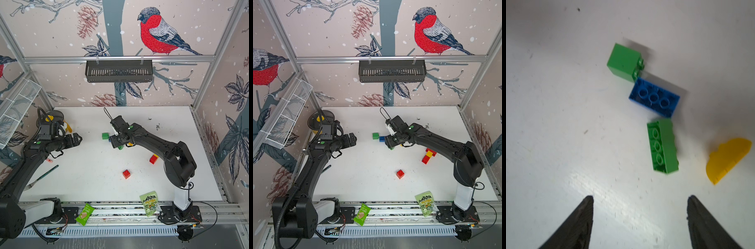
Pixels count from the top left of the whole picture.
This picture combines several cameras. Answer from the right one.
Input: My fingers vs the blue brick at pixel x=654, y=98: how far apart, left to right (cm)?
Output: My estimate is 2 centimeters right.
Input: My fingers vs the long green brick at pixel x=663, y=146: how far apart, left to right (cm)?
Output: My estimate is 3 centimeters right.
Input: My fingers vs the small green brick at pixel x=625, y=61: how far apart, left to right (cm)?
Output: My estimate is 2 centimeters left.
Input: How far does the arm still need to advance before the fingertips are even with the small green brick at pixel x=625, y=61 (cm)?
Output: 14 centimeters from the fingertips.
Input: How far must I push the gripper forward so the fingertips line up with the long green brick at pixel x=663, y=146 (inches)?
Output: The long green brick at pixel x=663, y=146: 3 inches.
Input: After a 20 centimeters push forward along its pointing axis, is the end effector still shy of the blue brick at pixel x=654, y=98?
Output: no
